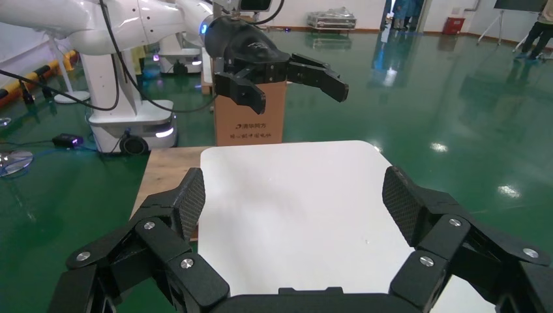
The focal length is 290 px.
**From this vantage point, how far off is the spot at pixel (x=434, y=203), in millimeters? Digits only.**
112

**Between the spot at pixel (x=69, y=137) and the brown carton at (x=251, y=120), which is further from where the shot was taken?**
spot at pixel (x=69, y=137)

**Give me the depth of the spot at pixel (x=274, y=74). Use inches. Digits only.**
15.6

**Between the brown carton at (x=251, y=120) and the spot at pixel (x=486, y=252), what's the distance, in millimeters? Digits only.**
1824

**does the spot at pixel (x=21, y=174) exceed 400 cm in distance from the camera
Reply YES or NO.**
NO.

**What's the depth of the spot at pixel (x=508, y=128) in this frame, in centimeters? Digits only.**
310.9

